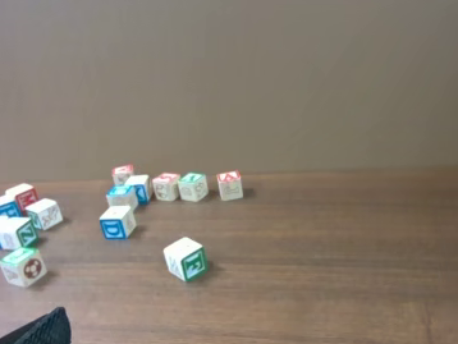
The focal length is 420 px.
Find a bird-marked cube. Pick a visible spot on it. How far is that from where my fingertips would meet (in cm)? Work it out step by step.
Where the fingertips would meet: pixel (269, 335), depth ≈ 9.5 cm
Bird-marked cube: pixel (118, 223), depth ≈ 50.6 cm
Forward = object depth − fingertip depth = 50.6 − 9.5 = 41.1 cm
Right of the fingertips ≈ -18.5 cm
Down from the fingertips ≈ 1.4 cm
Total distance = √(forward² + right² + down²) = √(41.1² + (-18.5)² + 1.4²) = 45.1 cm
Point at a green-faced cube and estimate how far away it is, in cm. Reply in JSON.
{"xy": [15, 233], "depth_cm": 50.2}
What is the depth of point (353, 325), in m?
0.350
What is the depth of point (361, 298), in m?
0.378
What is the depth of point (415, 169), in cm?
61.4
